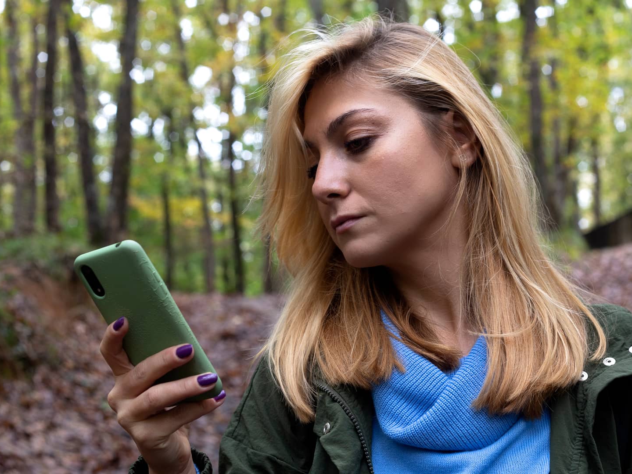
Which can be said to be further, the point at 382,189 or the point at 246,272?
the point at 246,272

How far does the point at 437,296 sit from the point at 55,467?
15.9ft

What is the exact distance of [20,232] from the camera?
12136 millimetres

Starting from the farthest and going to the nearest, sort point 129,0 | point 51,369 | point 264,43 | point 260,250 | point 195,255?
point 195,255 → point 260,250 → point 264,43 → point 129,0 → point 51,369

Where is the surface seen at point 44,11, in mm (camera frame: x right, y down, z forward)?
(-7760, -6456, 18585)

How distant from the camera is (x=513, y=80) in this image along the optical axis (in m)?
25.8

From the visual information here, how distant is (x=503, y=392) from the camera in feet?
5.96

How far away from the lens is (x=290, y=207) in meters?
2.31

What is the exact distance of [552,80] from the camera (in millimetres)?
22570

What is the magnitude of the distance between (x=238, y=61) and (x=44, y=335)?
1189 cm

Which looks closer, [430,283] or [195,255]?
[430,283]

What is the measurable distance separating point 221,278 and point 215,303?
20.8 metres

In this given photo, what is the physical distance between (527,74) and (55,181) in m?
11.6

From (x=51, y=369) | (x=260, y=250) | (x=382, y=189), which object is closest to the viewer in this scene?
(x=382, y=189)

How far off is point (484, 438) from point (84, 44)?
90.8ft

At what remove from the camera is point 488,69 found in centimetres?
1785

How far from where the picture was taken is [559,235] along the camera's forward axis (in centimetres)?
430

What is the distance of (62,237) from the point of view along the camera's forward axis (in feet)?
41.0

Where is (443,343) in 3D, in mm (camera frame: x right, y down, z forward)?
(405, 339, 2063)

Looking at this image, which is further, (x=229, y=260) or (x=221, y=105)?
(x=229, y=260)

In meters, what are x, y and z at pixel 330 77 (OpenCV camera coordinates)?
(0.05, -0.52, 2.13)

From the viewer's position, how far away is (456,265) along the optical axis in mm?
2166

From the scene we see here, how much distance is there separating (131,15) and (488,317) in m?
13.0
